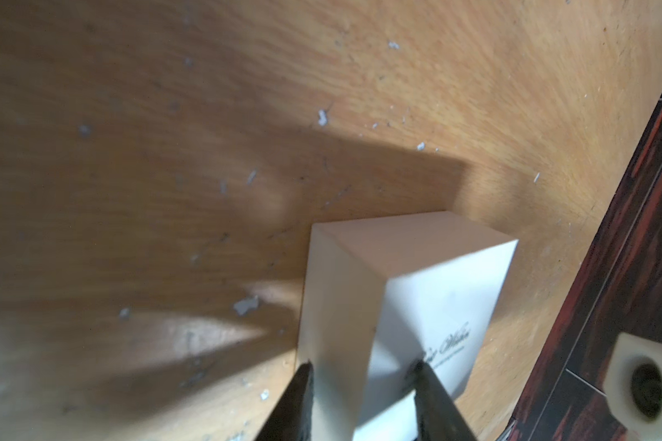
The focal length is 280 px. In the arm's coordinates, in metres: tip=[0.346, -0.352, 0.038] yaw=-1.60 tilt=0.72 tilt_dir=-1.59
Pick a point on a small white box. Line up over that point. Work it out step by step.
Small white box: pixel (405, 279)
Going straight down, the gripper lands at: (353, 373)
Gap right in the picture: about 0.007 m
Gap up in the picture: about 0.042 m
Picture right, in the arm's axes = (cos(yaw), sin(yaw)) = (cos(-1.60), sin(-1.60)) = (-0.029, -1.000)
Picture up, in the arm's axes = (-sin(yaw), cos(yaw)) = (1.000, -0.029)
Move = gap right * picture right + gap up * picture up = 0.007 * (-0.029, -1.000) + 0.042 * (1.000, -0.029) = (0.042, -0.008) m
New position = tip + move = (0.346, -0.352) + (0.042, -0.008) = (0.388, -0.360) m
Length of the move = sqrt(0.042^2 + (-0.008)^2) = 0.043 m
Lined up already (within 0.02 m)? 0.043 >= 0.02, so no
